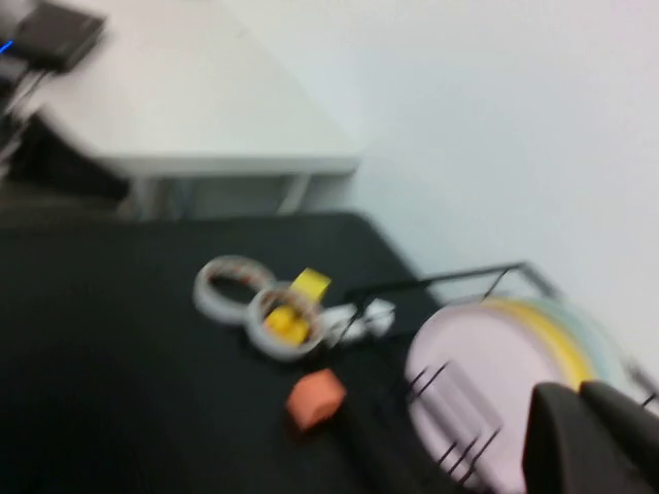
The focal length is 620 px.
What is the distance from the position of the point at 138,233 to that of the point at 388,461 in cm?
39.1

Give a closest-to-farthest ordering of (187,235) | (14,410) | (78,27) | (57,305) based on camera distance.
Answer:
1. (14,410)
2. (57,305)
3. (187,235)
4. (78,27)

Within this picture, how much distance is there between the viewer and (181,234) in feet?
2.54

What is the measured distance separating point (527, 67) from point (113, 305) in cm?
55.8

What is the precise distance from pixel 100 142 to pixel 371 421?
507mm

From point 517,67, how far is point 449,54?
0.399ft

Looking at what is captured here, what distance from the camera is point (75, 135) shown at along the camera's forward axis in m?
0.82

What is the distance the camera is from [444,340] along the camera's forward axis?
2.212 feet

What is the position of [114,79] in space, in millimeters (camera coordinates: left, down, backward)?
(323, -276, -957)

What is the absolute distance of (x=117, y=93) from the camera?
93.2 centimetres

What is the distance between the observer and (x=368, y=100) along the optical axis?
1.02 m

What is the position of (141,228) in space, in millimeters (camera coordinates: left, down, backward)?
(224, -39, -757)

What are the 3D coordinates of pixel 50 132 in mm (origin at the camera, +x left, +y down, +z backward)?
(166, -78, -379)

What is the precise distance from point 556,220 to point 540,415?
0.70m

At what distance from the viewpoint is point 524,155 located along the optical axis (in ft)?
2.58

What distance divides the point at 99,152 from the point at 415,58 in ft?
1.53

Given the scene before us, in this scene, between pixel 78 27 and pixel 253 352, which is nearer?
pixel 253 352

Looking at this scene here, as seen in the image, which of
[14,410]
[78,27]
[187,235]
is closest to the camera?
[14,410]

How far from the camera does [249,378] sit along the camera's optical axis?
2.096ft

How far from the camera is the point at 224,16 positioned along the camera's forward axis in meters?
1.28

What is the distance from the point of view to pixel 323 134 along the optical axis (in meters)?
1.05

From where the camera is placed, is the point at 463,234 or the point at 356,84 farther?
the point at 356,84

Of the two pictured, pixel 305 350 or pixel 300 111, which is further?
pixel 300 111
